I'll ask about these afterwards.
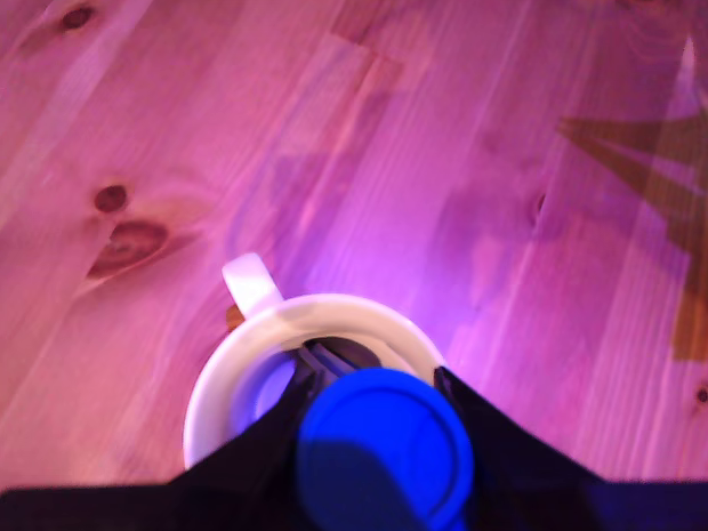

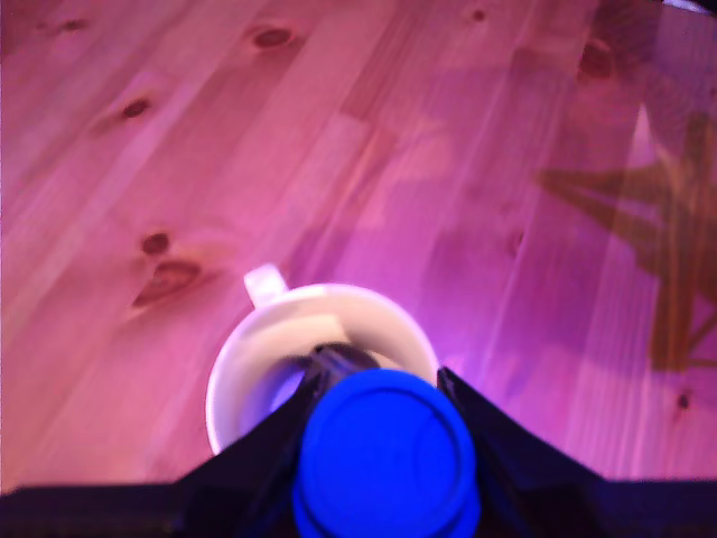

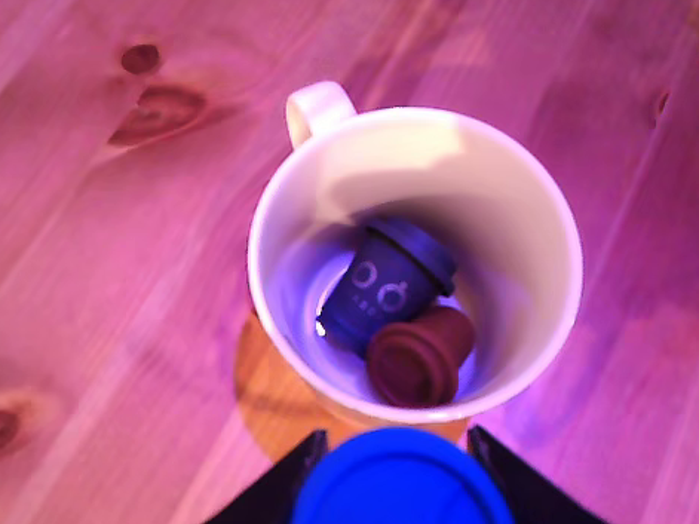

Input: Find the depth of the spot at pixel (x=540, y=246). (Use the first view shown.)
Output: Approximately 25.6 centimeters
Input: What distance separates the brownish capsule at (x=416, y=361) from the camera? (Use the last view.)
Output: Approximately 18.7 centimeters
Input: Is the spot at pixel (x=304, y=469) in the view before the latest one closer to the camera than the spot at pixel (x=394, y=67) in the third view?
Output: Yes
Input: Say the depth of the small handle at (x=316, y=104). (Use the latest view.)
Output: Approximately 19.1 centimeters
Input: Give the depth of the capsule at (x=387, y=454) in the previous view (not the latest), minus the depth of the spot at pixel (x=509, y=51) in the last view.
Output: -19.8 centimeters
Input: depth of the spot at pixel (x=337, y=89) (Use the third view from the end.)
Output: Approximately 27.3 centimeters
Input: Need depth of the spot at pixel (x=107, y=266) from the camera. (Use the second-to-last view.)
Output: Approximately 28.4 centimeters
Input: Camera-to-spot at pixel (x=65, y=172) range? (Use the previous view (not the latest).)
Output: Approximately 31.3 centimeters
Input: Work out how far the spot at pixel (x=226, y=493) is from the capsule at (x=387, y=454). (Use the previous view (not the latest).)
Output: Approximately 3.0 centimeters
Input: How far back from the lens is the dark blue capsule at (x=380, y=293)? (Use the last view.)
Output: Approximately 20.7 centimeters
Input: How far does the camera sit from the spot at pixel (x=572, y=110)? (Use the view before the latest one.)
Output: Approximately 34.3 centimeters
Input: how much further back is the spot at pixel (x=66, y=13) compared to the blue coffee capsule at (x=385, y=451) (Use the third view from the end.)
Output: Approximately 19.0 centimeters
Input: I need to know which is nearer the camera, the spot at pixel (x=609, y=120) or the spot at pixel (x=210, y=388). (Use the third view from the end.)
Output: The spot at pixel (x=210, y=388)
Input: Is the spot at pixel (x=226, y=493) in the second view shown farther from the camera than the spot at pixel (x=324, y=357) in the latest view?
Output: No
